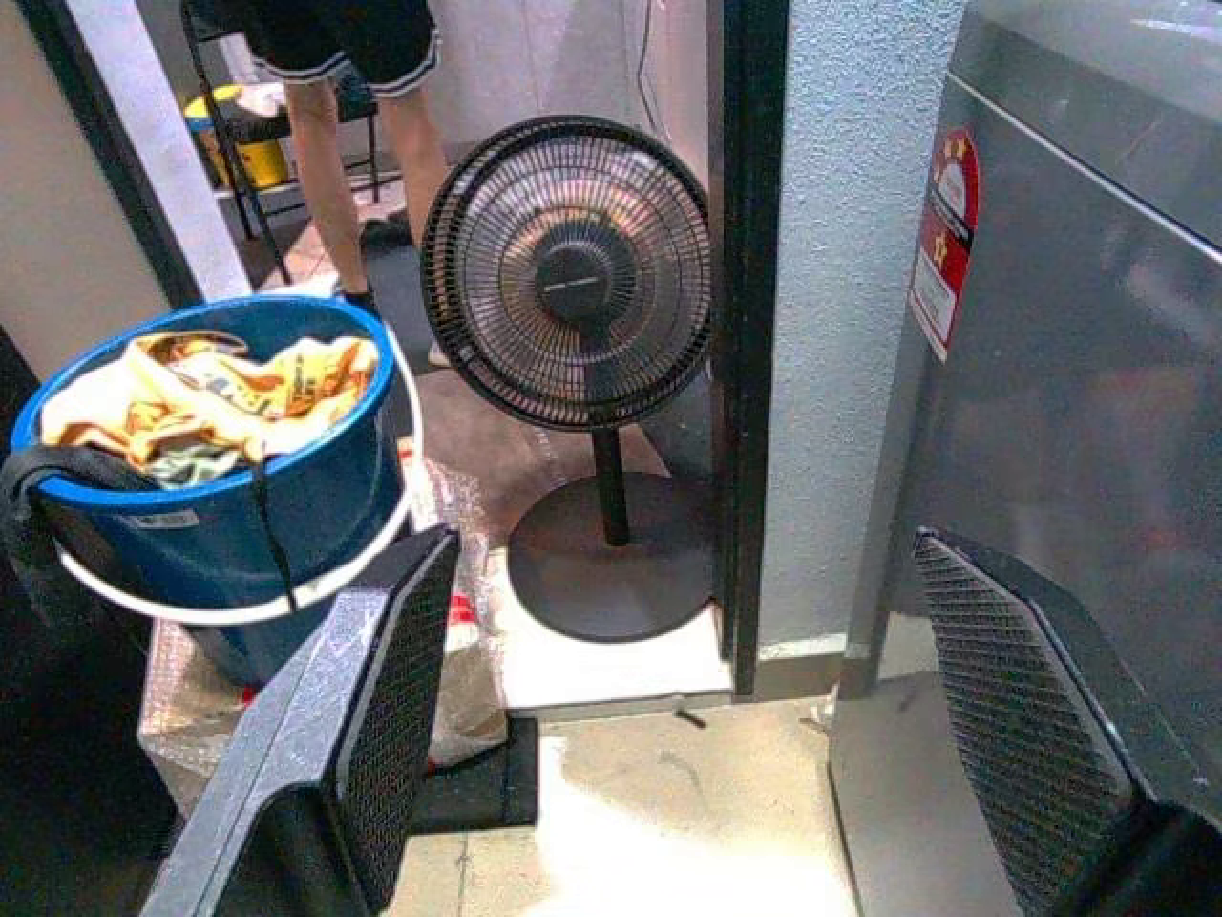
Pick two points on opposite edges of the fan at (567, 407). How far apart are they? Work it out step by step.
Actual span: about 60.6 cm
Edges: (567, 117), (567, 633)
Apparent span = 633 - 117 = 516 px
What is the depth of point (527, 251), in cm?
80.1
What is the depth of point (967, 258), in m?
0.402
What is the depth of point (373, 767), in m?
0.077
